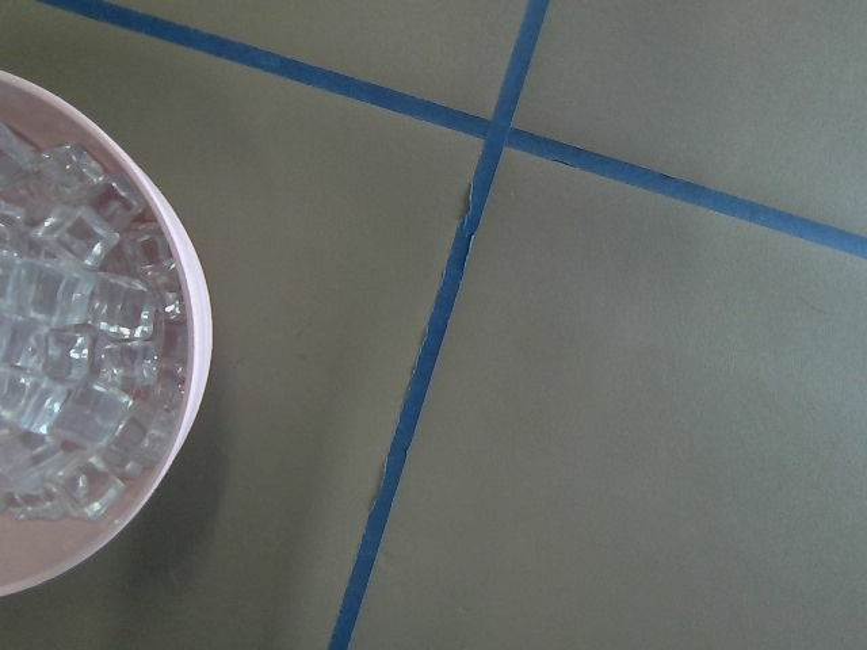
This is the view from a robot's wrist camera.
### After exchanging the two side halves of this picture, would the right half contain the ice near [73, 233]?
yes

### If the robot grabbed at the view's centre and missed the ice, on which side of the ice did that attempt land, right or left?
right

